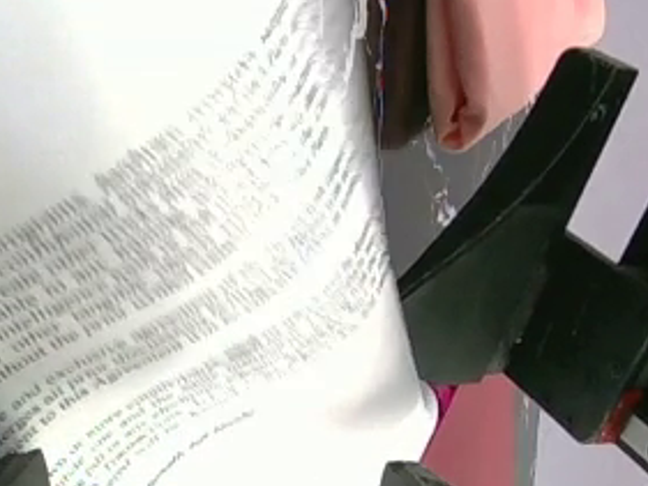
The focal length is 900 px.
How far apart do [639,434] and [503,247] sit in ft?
0.220

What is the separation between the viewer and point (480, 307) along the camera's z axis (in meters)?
0.273

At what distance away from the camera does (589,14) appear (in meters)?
0.476

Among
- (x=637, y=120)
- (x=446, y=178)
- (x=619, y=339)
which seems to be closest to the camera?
(x=619, y=339)

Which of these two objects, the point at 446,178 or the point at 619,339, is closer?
the point at 619,339

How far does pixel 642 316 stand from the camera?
0.260m

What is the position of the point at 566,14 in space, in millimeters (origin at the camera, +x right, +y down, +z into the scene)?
(106, -100, 431)

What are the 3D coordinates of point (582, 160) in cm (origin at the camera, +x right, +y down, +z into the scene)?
(7.1, -2.2, 26.5)

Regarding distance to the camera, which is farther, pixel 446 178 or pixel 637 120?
pixel 637 120

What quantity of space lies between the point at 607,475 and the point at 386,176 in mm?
495

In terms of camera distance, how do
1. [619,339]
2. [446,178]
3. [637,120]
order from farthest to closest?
1. [637,120]
2. [446,178]
3. [619,339]

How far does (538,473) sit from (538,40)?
0.440 metres

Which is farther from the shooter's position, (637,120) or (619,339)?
(637,120)

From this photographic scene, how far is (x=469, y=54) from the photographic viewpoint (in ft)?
1.042

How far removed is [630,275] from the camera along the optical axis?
26.6 cm

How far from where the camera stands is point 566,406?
27.7cm

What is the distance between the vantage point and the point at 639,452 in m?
0.265

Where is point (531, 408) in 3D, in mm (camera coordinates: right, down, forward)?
(139, 113, 618)

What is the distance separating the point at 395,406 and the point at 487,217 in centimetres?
6.0

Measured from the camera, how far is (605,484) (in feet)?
2.328

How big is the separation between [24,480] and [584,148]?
0.188 m

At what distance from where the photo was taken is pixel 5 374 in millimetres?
137

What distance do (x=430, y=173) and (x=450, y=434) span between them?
0.441 feet
